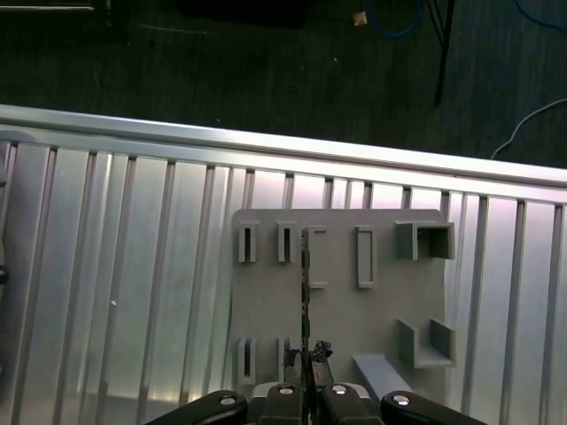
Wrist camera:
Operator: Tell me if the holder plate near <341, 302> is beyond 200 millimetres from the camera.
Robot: yep
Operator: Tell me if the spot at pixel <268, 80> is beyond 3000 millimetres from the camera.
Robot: nope
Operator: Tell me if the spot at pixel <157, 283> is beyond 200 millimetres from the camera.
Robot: yep
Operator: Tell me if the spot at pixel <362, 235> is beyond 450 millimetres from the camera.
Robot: nope
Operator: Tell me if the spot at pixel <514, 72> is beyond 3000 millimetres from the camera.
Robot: nope
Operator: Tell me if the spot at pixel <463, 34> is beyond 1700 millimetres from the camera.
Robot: nope
